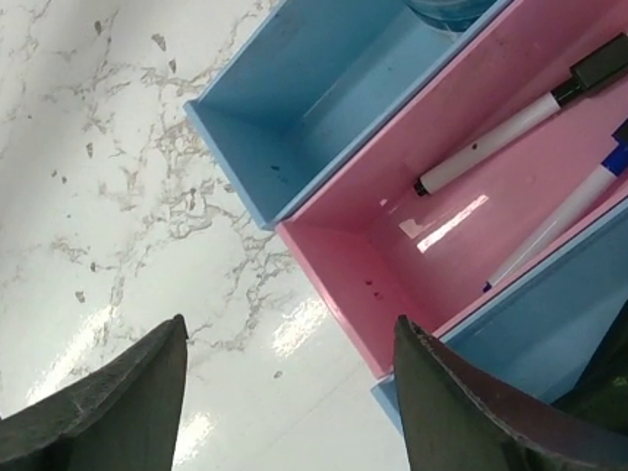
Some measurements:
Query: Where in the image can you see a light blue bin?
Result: [312, 79]
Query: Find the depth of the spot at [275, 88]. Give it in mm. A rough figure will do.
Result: approximately 282 millimeters
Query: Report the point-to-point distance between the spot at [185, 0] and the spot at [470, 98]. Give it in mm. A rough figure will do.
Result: approximately 211 millimeters
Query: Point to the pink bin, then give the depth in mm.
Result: [416, 246], 281 millimeters
